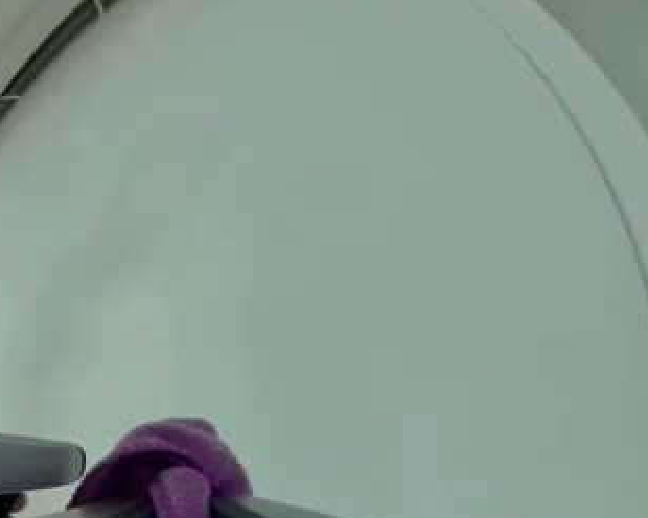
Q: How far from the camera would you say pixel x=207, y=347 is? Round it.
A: About 35 cm
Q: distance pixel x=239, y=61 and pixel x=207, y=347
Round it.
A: About 51 cm
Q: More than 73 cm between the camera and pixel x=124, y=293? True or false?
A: False
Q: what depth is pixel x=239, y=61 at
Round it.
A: About 55 cm
